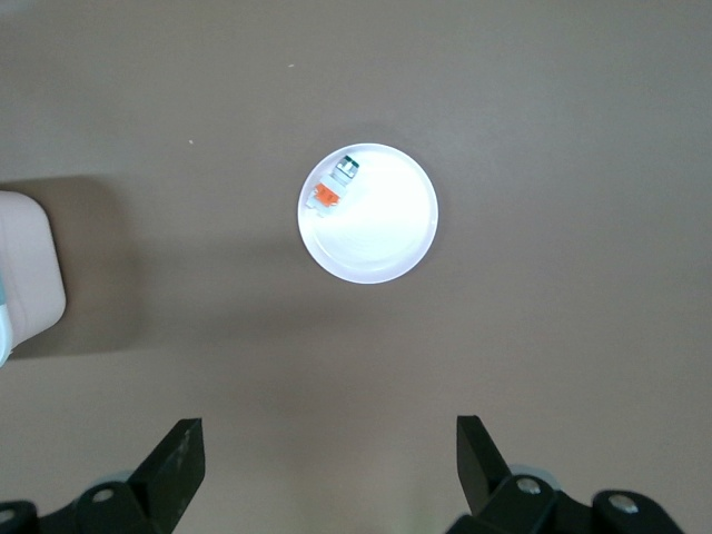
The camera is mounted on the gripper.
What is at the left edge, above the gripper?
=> A white rounded container-like object
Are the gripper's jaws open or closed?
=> Open
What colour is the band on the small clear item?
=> Orange
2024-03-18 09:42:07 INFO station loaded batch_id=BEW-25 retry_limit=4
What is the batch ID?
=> The batch ID is BEW-25.
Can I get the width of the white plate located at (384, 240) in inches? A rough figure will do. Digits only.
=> 7
